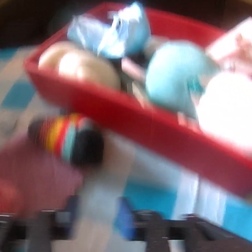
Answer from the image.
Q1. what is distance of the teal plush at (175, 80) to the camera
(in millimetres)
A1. The depth is 175 millimetres.

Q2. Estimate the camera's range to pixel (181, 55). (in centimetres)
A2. Its depth is about 18 centimetres.

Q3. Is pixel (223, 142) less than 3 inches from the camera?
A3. No.

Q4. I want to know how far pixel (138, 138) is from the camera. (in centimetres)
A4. The depth is 21 centimetres.

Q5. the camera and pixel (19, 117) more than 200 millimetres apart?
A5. Yes.

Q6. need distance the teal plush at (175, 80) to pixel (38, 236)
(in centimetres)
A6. Close to 16 centimetres.

